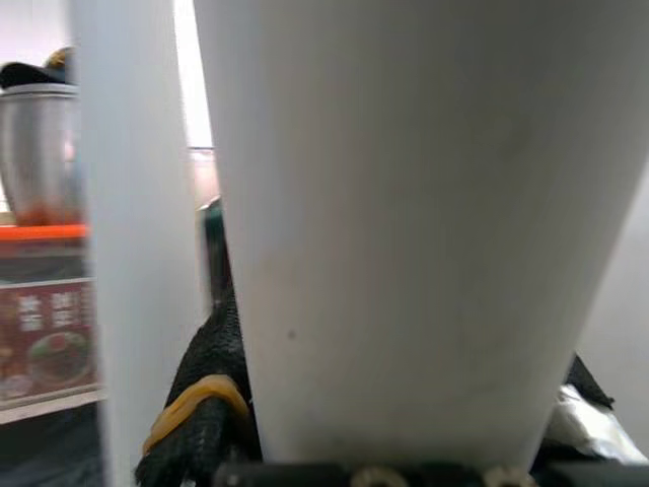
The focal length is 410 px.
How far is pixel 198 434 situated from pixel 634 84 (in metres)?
0.072

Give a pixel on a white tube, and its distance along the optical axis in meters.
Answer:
(426,223), 0.045 meters

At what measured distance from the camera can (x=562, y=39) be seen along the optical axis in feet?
0.126

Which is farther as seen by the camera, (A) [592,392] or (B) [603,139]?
(A) [592,392]

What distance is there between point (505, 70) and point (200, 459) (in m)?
0.065

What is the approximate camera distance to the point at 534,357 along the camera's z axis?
0.185 feet

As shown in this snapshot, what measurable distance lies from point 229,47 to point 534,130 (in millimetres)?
36

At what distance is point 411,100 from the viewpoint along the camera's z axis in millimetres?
41

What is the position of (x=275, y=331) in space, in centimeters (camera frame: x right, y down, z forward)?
(-0.7, 1.4, 6.1)

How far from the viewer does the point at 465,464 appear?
63 millimetres

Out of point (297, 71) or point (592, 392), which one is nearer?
point (297, 71)

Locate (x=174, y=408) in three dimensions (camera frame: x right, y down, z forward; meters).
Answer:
(-0.023, 0.026, 0.062)

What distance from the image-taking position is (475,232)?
1.79 inches

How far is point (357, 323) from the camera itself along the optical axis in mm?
52

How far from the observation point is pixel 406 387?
0.056 m

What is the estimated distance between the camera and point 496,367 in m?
0.055
